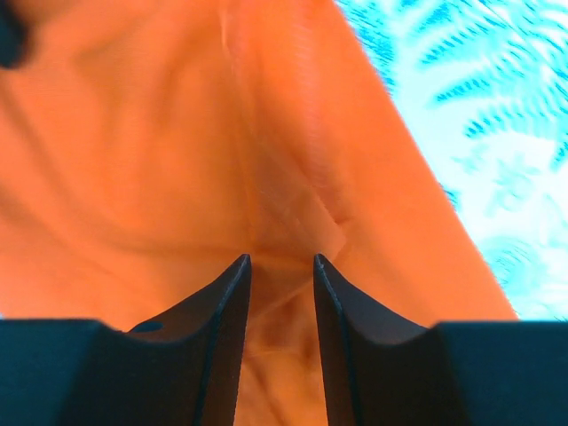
1. What's the camera's distance to the point at x=269, y=82 in inches? Roughly is fine.
Approx. 6 inches
2. The point at x=497, y=120 closer than 9 inches to the lens?
Yes
3. Distance of the point at x=343, y=310 from the lens in inches? Roughly is fine.
Approx. 3 inches
4. camera-to-point at x=522, y=302 minus camera-to-point at x=517, y=340 in inches? Roughly is fine.
Approx. 6 inches
5. Work out how far the point at x=466, y=256 is from the camera's viewpoint. (in inches) Roughly is fine.
Approx. 7 inches
6. Camera-to-point at x=103, y=307 range in inches? Roughly is fine.
Approx. 6 inches
